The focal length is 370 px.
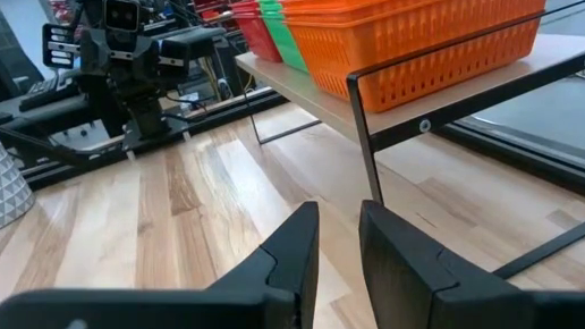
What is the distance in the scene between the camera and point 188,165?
65.9 cm

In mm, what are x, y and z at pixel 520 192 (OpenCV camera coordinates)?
(232, 28, 365)

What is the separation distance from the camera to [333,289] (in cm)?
31.6

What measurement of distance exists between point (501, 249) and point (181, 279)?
0.300 m

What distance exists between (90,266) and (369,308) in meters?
0.332

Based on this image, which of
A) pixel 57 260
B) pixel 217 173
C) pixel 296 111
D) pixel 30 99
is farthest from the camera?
pixel 30 99

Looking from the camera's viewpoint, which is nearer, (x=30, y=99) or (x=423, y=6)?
(x=423, y=6)

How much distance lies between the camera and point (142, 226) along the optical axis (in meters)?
0.497

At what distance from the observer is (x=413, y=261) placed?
0.237ft

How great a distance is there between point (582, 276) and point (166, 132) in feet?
2.353

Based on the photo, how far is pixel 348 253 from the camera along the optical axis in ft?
1.150

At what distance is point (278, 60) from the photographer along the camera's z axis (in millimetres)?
445

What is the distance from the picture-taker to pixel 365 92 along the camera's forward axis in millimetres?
212

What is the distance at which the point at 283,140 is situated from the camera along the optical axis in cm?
65.1

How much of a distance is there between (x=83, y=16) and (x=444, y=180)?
1.859 feet

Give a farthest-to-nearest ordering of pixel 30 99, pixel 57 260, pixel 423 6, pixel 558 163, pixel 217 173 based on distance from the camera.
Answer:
pixel 30 99 → pixel 217 173 → pixel 57 260 → pixel 558 163 → pixel 423 6

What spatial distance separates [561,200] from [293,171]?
1.046ft

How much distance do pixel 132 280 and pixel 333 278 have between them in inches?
8.56

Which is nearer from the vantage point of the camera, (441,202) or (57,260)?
(441,202)

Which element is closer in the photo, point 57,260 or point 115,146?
point 57,260

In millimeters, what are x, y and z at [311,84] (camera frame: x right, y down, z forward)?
(17, -71, 325)

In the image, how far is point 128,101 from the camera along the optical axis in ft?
2.274

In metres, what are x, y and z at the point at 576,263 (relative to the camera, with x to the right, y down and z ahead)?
(0.221, 0.077, 0.278)
